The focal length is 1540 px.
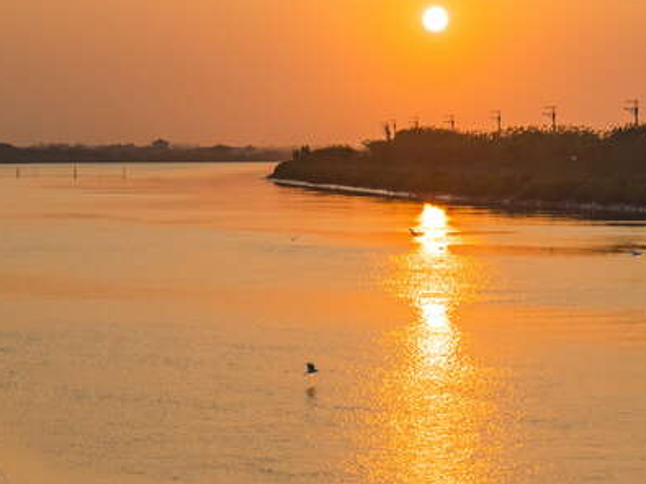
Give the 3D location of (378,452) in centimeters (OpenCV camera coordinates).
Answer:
(114, 429, 3130)

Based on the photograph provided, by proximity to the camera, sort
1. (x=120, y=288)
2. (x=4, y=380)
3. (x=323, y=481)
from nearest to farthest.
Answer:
(x=323, y=481) < (x=4, y=380) < (x=120, y=288)

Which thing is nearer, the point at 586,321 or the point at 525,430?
the point at 525,430

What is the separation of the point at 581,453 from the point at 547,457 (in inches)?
31.8

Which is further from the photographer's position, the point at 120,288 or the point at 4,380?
the point at 120,288

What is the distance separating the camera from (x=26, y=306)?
6220cm

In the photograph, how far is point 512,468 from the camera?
29389mm

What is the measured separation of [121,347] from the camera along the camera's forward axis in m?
48.9

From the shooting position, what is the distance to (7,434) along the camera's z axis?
33504mm

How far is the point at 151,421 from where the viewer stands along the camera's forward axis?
35016 mm

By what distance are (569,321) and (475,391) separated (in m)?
17.8

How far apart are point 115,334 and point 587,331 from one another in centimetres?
1635

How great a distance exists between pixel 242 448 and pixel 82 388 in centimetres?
1006

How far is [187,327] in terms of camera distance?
54.4 m

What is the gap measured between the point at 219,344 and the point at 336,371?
7.11m

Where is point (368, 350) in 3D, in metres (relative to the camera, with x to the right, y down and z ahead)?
(1.48, 3.49, 49.17)

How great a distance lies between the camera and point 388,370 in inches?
1754

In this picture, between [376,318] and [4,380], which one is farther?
[376,318]

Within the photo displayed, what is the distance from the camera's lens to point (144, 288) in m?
71.3

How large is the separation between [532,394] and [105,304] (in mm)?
27698

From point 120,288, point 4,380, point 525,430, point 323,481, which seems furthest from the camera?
point 120,288

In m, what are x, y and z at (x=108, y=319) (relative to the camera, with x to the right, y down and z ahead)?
(-7.83, 2.86, 57.12)

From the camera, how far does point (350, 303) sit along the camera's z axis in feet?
214
